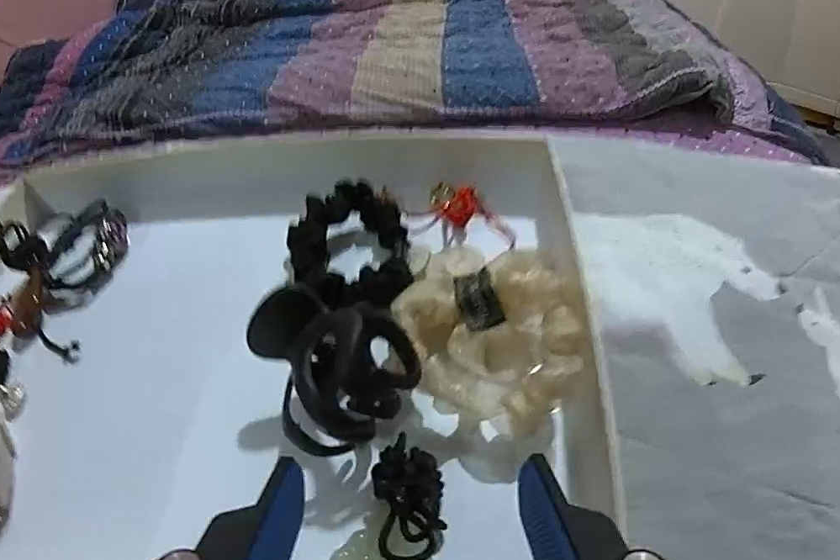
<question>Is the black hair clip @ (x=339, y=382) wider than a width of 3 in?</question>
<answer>No.</answer>
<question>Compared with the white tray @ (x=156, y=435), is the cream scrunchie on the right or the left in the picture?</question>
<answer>right</answer>
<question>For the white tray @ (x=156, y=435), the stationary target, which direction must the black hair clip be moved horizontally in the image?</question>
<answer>left</answer>
